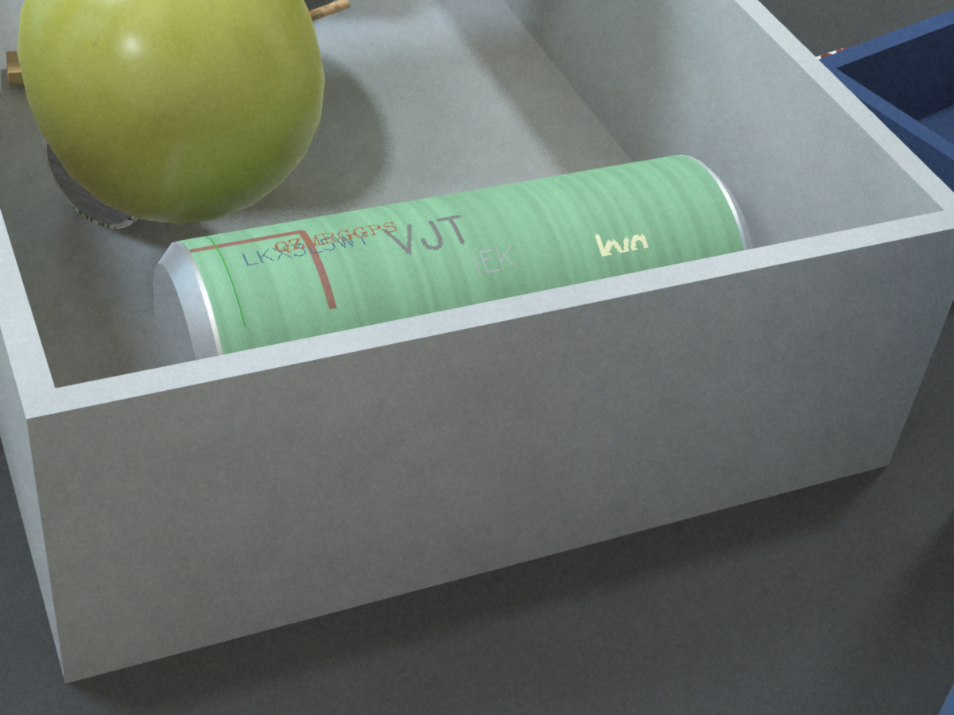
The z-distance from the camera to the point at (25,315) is 28 cm.
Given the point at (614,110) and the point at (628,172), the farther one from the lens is the point at (614,110).
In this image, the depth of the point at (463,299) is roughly 33 cm.
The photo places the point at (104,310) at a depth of 39 cm.
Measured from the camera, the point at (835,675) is 33 cm away.
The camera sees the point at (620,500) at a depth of 34 cm.
